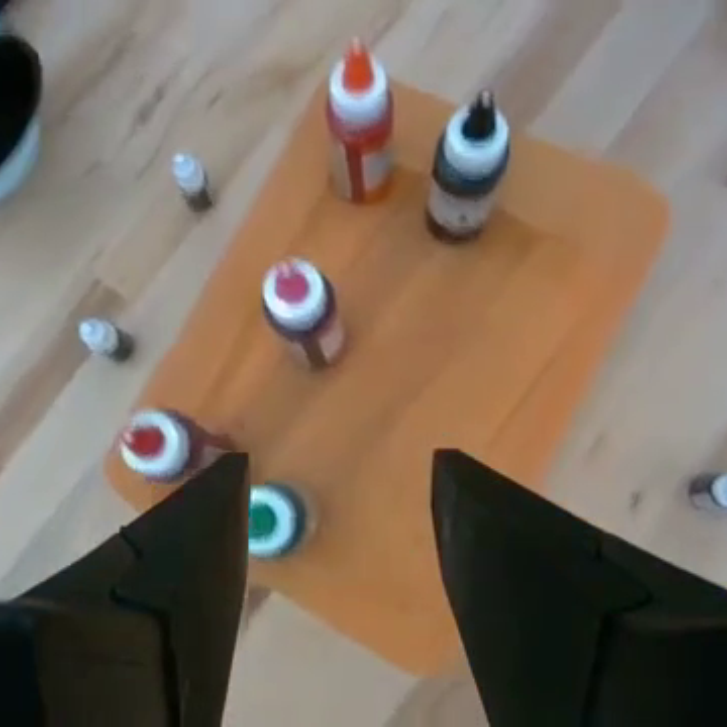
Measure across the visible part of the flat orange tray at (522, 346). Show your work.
True size ≈ 22.3 cm
Opposite edges: (213, 273), (558, 441)
Apparent size = √((558 − 213)² + (441 − 273)²) = 384 px
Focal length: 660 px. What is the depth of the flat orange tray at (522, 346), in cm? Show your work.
Distance = focal length × true size / apparent size = 660 × 22.3 / 384 = 38.3 cm
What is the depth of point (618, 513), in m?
0.34
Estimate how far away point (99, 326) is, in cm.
36.6
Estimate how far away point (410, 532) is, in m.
0.36
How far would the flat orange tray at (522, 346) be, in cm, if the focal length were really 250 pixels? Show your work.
Distance = focal length × true size / apparent size = 250 × 22.3 / 384 = 14.5 cm
